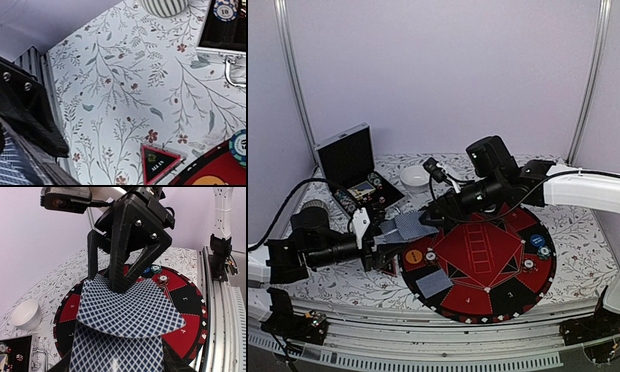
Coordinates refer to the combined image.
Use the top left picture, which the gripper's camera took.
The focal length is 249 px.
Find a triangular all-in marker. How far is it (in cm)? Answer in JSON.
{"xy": [159, 164], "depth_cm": 31.6}
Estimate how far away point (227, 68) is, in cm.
32.1
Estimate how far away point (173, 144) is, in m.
0.330
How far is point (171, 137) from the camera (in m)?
0.337
